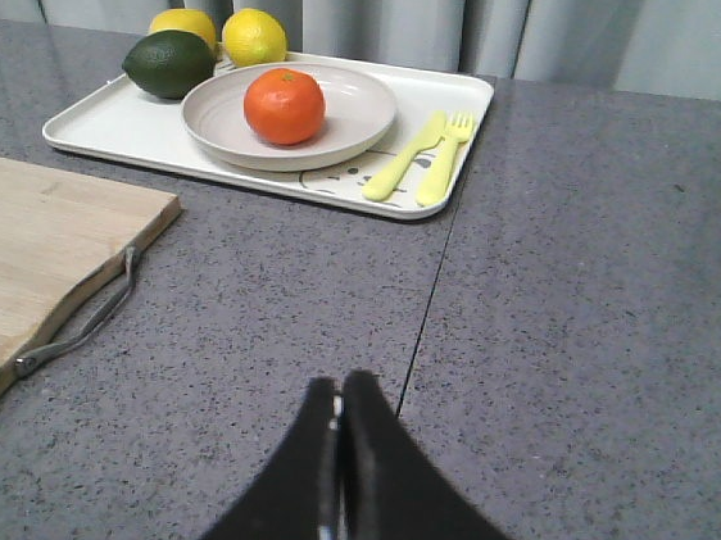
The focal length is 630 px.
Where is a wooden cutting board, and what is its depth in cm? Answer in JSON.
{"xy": [28, 237], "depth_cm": 44.4}
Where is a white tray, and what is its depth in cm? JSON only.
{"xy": [119, 123], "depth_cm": 61.3}
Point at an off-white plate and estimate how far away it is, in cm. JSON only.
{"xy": [362, 107], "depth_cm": 62.1}
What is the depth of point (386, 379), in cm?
36.0
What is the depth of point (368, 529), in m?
0.071
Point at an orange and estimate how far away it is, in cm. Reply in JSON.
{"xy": [285, 98], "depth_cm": 53.5}
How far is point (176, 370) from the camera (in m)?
0.366
